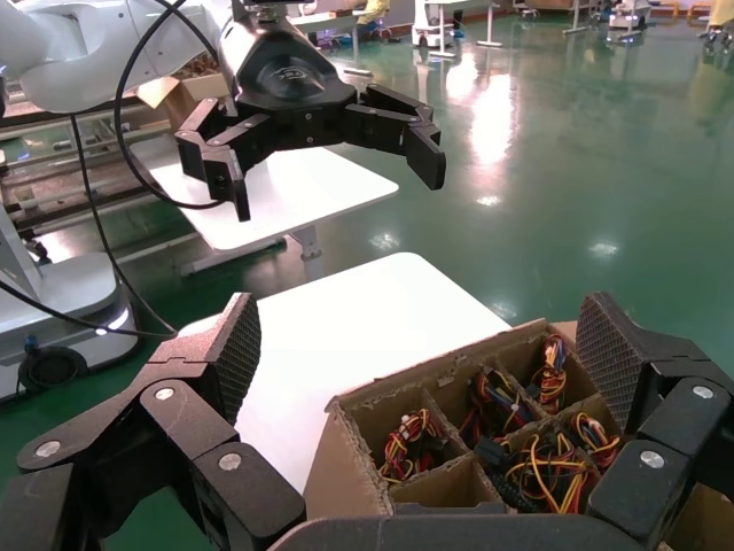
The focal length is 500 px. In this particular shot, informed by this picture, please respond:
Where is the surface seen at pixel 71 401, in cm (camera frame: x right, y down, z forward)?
(-109.9, 46.8, 188.3)

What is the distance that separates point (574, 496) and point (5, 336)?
6.354 feet

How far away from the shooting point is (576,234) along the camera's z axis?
2.506 meters

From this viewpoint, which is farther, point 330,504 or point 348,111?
point 330,504

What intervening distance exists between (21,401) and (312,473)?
1904mm

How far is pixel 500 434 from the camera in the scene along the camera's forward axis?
1.529 feet

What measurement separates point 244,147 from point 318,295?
789mm

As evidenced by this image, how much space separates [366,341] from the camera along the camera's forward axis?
938mm

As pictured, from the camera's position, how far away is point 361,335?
0.955 metres

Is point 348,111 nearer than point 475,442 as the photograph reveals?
Yes

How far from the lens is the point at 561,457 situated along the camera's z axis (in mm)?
397

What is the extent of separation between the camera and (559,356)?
471 mm

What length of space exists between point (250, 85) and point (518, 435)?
0.349m

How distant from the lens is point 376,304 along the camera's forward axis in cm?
103.1

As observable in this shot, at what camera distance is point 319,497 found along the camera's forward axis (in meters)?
0.470

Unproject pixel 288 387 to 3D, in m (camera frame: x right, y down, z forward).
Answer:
(-0.133, 0.190, 0.854)

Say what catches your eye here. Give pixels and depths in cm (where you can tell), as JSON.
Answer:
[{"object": "white tabletop", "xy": [354, 333], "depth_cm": 96.1}, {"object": "wire-filled cells", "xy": [548, 458]}]

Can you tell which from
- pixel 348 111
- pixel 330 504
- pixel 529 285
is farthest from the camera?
pixel 529 285
